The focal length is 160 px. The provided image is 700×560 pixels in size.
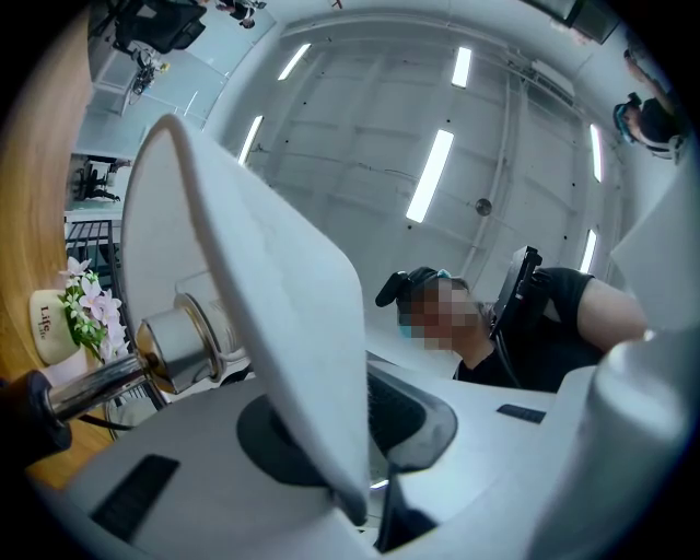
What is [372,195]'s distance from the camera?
2477 millimetres

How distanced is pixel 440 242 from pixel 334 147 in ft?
8.09

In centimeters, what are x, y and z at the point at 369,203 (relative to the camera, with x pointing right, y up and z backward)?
(33.0, 123.4, -251.9)

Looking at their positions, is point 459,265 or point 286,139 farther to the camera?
point 286,139

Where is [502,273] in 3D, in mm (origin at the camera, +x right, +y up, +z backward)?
(2199, 86, -1855)

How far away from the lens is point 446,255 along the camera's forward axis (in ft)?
7.15

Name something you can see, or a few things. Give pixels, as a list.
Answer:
- shade (264, 296)

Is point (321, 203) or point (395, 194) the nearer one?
point (395, 194)

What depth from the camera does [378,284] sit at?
2.68m

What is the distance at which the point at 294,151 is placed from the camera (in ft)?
8.84

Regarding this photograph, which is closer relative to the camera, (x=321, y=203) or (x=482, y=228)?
(x=482, y=228)

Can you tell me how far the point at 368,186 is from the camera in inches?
97.45

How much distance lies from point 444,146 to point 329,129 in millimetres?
2250

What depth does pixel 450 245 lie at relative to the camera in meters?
2.14

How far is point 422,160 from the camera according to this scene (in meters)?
2.15

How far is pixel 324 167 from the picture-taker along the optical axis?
2.62 meters

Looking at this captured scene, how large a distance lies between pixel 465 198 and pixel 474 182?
31.2 cm

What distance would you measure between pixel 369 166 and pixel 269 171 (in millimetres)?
2092
